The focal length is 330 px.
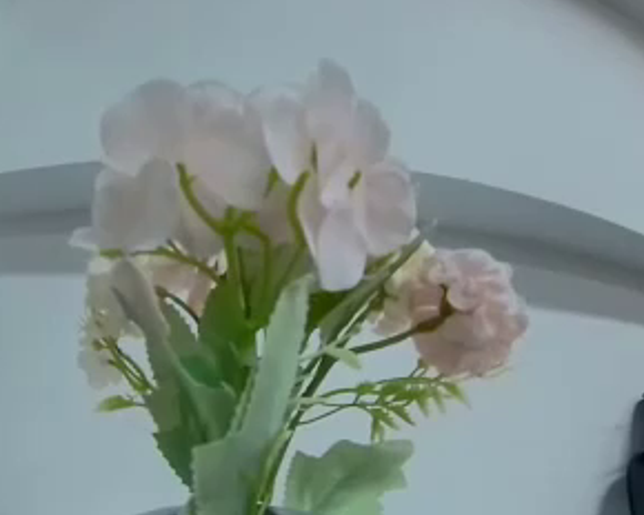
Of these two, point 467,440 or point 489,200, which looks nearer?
point 467,440

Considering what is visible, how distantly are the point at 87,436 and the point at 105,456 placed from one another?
0.170 ft

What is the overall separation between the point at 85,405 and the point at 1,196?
495 mm

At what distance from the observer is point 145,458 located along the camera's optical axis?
1.465ft

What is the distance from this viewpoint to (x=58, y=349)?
49.1cm

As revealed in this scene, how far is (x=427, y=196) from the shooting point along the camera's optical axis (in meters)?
0.662

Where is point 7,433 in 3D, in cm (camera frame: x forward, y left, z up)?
(39.3, 59.4, -31.8)

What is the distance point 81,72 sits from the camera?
1.914 ft

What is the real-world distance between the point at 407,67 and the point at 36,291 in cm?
91.9

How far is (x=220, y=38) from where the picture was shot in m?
0.673

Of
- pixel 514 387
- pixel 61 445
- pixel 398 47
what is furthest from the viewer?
pixel 398 47

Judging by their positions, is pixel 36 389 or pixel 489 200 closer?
pixel 36 389

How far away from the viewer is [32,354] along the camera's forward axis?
47.4cm

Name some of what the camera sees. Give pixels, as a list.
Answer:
- blooms [269, 205]

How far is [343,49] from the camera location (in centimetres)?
71.6

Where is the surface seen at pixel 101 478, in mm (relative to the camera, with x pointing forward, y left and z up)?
(410, 375, -381)

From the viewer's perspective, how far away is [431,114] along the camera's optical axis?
26.49 inches

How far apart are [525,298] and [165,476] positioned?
834mm
